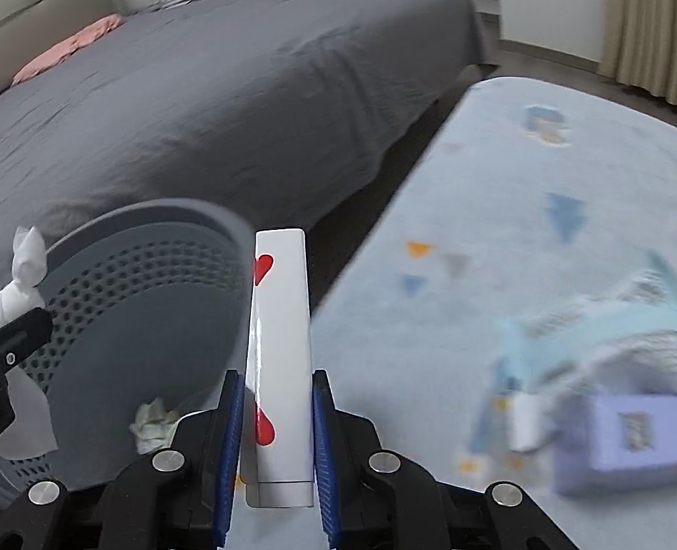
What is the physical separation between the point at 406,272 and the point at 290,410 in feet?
0.507

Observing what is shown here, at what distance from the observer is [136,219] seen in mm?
312

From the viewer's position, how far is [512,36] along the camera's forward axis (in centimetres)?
162.4

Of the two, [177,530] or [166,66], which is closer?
[177,530]

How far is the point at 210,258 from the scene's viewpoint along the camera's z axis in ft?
1.056

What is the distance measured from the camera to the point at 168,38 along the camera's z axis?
0.823m

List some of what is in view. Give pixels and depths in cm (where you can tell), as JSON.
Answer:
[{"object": "crumpled scrap", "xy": [155, 423], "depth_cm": 39.9}, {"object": "pale blue patterned cloth", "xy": [534, 214], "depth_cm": 26.8}, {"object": "purple box", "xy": [664, 436]}]

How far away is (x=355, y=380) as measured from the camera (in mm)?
202

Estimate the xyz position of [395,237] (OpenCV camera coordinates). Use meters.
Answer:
(0.038, -0.025, 0.267)

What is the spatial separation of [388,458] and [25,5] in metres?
2.541

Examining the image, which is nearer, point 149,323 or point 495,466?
point 495,466

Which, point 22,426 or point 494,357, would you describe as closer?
point 22,426

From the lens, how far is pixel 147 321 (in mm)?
377

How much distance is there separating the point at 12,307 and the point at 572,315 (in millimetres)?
267

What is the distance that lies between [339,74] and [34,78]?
1.713 meters

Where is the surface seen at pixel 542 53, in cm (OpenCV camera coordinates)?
(105.6, -108.5, 159.0)

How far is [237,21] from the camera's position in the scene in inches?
29.92

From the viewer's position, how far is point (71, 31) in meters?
1.558
